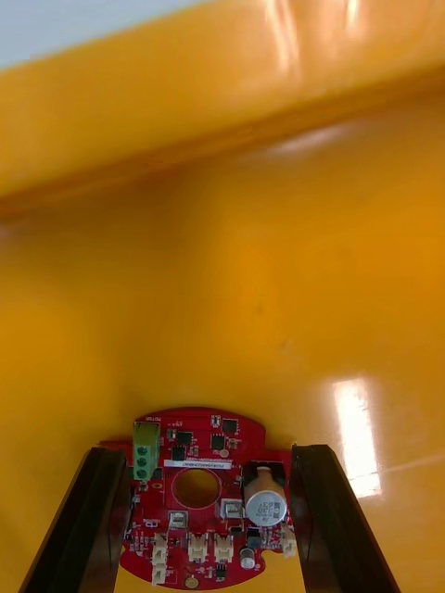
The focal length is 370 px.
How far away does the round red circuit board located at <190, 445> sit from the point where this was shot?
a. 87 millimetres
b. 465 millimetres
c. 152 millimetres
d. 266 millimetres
c

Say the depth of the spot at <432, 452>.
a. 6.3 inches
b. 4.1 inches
a

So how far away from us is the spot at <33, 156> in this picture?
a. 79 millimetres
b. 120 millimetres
b

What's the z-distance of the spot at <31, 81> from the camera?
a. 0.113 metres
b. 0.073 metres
a

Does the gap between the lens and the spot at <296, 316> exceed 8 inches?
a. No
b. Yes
a

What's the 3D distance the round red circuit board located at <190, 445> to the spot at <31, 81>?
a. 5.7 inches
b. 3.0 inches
a

